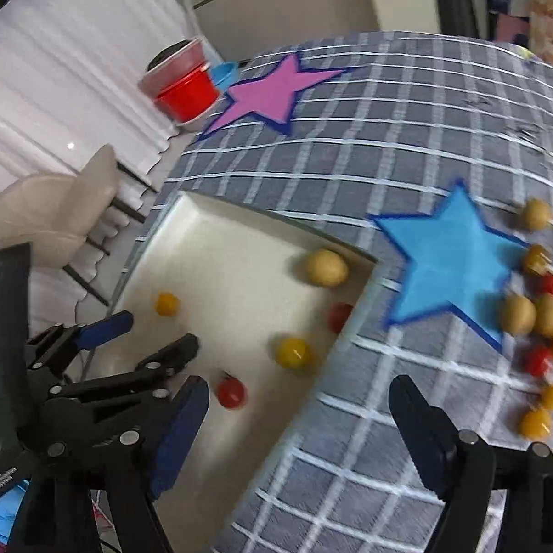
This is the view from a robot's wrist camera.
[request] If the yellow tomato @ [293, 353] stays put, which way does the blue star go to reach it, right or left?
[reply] left
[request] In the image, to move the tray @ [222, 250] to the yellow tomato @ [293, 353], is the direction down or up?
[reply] down
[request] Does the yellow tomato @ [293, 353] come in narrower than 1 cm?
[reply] no
